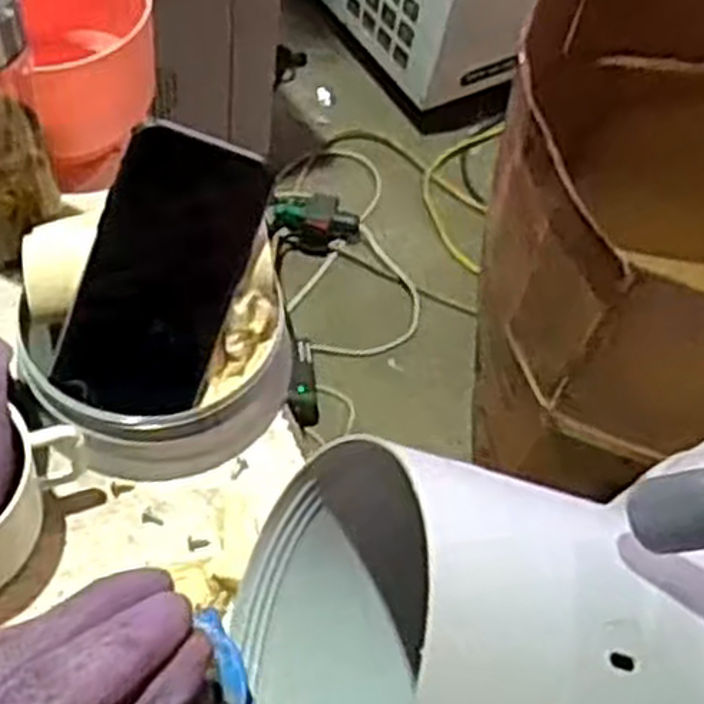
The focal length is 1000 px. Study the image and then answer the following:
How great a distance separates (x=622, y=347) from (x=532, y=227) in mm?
143

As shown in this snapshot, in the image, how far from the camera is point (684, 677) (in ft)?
1.13

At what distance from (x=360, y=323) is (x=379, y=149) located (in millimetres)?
393

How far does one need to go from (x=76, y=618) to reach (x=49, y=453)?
322 millimetres

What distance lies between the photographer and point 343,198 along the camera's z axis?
5.416ft

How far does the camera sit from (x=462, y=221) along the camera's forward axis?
1.63 m

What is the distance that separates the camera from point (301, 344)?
144.3cm

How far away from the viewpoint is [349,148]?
1.72m

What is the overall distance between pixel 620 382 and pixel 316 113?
938 millimetres

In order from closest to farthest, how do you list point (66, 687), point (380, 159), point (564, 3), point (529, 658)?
point (66, 687), point (529, 658), point (564, 3), point (380, 159)

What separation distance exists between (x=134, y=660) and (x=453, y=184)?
59.06 inches

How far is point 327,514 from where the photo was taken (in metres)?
0.45

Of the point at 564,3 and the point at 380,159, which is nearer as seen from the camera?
the point at 564,3

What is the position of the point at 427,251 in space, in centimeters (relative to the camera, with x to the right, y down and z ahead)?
(11.8, -16.0, 158.6)

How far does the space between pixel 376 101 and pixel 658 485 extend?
1537mm

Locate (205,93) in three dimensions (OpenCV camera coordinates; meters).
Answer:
(-0.205, -0.362, 1.369)

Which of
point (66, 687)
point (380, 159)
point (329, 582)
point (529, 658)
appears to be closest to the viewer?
point (66, 687)

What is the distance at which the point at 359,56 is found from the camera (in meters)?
1.85

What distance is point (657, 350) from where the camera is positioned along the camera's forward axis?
0.96 m

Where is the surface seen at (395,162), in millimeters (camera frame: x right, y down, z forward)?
(72, -326, 1714)

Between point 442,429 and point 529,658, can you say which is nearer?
point 529,658

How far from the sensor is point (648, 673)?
0.34m

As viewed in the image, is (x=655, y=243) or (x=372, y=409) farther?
(x=655, y=243)
